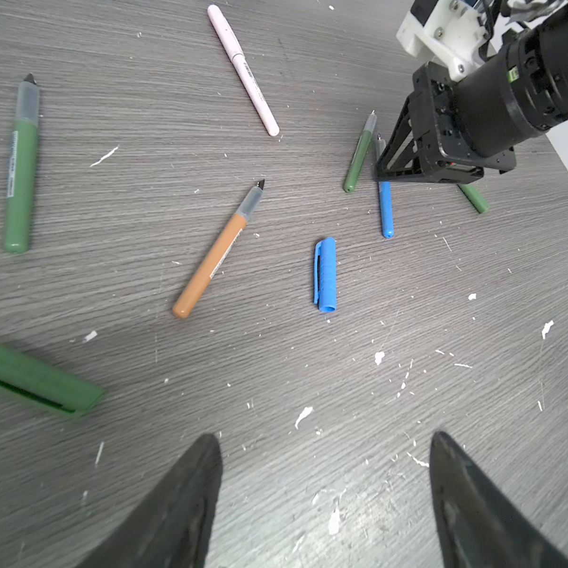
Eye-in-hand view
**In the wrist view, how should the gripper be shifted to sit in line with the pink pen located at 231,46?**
It needs 81 mm to the left and 132 mm up.

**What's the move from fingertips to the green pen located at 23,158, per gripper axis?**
174 mm to the left, 60 mm up and 133 mm forward to get there.

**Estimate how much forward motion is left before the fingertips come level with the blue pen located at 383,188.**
256 mm.

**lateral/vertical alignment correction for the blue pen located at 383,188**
65 mm to the right and 16 mm up should do it.

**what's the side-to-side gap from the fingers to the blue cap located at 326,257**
7 mm to the right, more or less.

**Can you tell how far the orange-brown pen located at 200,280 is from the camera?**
206 mm.

